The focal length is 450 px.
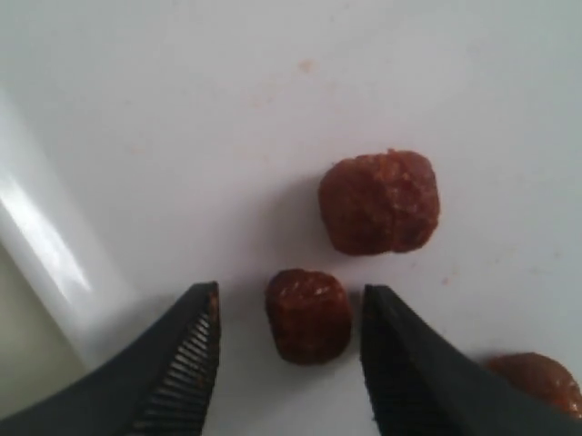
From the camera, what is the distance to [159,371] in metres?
0.075

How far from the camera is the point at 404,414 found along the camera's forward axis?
0.290 ft

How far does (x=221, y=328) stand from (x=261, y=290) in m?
0.017

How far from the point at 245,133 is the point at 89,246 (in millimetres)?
56

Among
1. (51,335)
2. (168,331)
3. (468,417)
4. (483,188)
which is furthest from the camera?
(51,335)

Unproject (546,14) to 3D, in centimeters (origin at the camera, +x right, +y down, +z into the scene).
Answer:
(6.1, -4.4, 10.8)

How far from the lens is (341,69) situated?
0.113 metres

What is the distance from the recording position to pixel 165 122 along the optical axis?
0.119 metres

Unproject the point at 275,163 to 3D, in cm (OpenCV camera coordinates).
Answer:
(-0.4, -0.9, 11.9)

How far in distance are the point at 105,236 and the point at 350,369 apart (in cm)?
8.0

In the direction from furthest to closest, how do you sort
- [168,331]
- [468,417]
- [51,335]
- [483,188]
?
[51,335] > [483,188] > [168,331] > [468,417]

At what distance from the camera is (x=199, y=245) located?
126mm

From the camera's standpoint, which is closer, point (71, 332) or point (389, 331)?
point (389, 331)

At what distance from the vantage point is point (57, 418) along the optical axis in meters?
0.061

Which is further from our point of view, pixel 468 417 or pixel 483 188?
pixel 483 188

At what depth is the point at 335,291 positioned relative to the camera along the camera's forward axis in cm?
11.5

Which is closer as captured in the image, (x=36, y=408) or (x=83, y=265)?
(x=36, y=408)

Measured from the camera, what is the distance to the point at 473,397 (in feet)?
0.227

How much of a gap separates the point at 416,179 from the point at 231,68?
5.5cm

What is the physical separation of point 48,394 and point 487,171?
0.146 m

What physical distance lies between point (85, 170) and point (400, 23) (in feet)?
0.299

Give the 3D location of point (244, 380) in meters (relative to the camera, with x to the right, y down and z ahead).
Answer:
(-0.014, 0.054, 0.134)

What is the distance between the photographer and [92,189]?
12.5 centimetres
